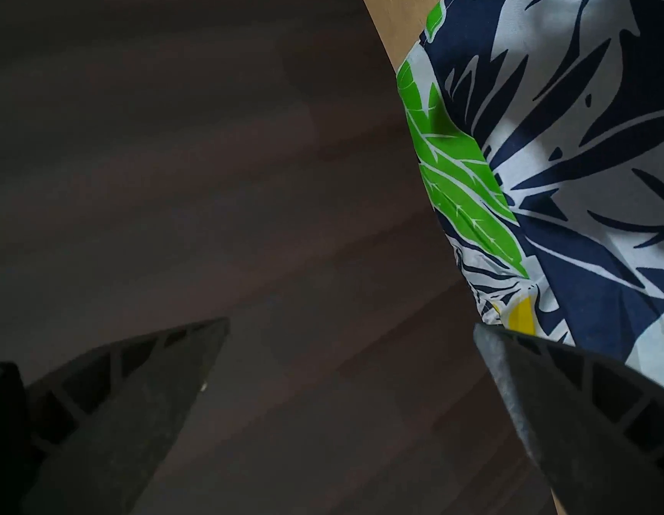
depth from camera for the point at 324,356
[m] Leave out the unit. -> 0.783
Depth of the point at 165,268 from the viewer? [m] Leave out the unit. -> 0.634
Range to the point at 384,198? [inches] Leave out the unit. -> 35.6
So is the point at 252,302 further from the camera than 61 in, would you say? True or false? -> False
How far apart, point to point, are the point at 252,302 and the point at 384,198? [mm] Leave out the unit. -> 407
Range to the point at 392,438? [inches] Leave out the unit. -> 33.5
